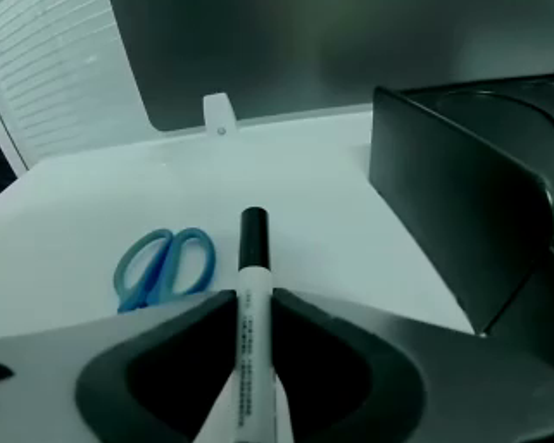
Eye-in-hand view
**Question:** please estimate depth for the spot at pixel x=57, y=38
I need it in cm.
**Answer:** about 25.5 cm

**Question:** From the spot at pixel x=71, y=231, how far is the spot at pixel x=354, y=37 in cm?
**Answer:** about 37.7 cm

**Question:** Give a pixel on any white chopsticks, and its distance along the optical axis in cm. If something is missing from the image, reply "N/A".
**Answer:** N/A

